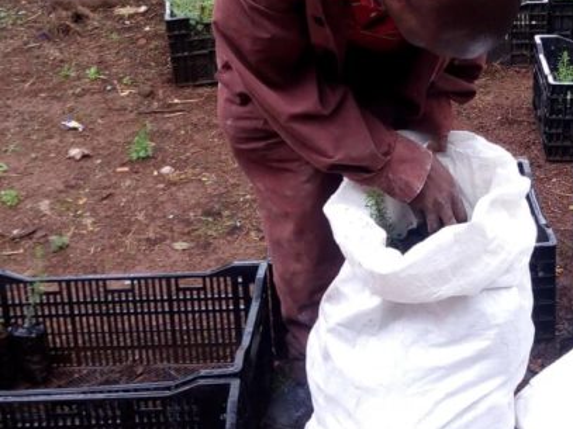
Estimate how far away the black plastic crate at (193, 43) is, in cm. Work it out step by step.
Edges: (167, 1), (173, 83)
Actual span: about 32.9 cm
Span in pixels = sqrt((173 - 167)^2 + (83 - 1)^2) = 82 px
Focal length: about 1130 px
Depth = focal length * actual span / span in pixels = 1130 * 32.9 / 82 = 453.4 cm
